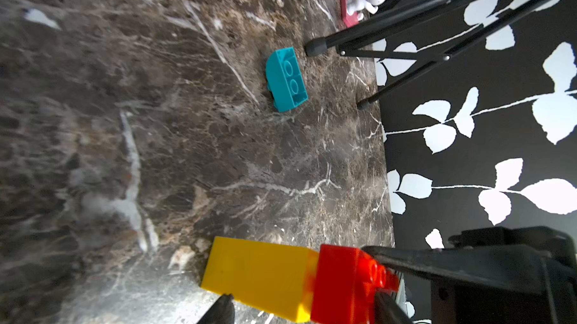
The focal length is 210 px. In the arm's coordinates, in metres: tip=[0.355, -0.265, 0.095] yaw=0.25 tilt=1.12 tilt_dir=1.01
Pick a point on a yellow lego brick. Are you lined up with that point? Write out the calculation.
Yellow lego brick: at (261, 271)
Where the gripper would land if lowered vertically: (278, 297)
Gap right in the image ≈ 0.004 m
Gap up in the image ≈ 0.008 m
Image right, in the arm's axes = (cos(yaw), sin(yaw)) = (cos(0.25), sin(0.25)) = (0.969, 0.247)
Image up, in the arm's axes = (-sin(yaw), cos(yaw)) = (-0.247, 0.969)
Move = gap right × image right + gap up × image up = 0.004 × (0.969, 0.247) + 0.008 × (-0.247, 0.969) = (0.002, 0.009) m
New position = tip + move = (0.355, -0.265) + (0.002, 0.009) = (0.357, -0.256) m
Distance to move = √(0.002² + 0.009²) = 0.009 m
Lined up (within 0.02 m)? 0.009 < 0.02, so yes
